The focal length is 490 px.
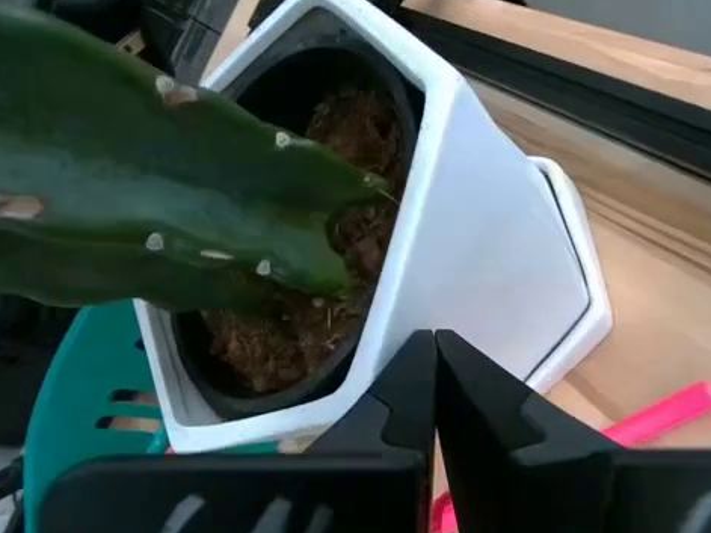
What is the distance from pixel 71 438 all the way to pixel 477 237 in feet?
1.28

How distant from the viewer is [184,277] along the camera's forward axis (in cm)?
12.2

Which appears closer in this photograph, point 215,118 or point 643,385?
point 215,118

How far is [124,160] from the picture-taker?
0.10 metres

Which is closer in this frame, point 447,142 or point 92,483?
point 92,483

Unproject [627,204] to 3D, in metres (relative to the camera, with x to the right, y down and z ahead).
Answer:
(0.116, -0.026, 0.200)

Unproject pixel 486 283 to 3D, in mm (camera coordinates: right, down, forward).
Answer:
(33, 4, 122)

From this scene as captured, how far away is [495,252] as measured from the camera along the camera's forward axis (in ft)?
0.40

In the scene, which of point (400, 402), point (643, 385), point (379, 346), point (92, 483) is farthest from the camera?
point (643, 385)

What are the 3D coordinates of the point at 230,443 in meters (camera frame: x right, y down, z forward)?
(-0.031, 0.044, 0.126)

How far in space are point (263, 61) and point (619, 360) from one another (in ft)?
0.57

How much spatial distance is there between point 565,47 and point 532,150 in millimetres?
50

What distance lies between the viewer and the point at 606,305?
185 millimetres

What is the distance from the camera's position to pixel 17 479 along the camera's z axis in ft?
1.69

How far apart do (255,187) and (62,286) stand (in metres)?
0.05

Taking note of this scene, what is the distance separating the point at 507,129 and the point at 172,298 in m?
0.20

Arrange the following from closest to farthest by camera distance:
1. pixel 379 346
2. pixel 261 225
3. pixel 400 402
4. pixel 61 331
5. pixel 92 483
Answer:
1. pixel 92 483
2. pixel 400 402
3. pixel 379 346
4. pixel 261 225
5. pixel 61 331

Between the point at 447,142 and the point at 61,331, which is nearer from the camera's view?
the point at 447,142

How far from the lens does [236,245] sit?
4.57 inches

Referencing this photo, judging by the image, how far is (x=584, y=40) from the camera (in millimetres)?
221

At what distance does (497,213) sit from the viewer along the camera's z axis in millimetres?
117

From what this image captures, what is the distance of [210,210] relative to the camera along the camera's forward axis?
0.12 metres

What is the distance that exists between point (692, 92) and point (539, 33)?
86mm
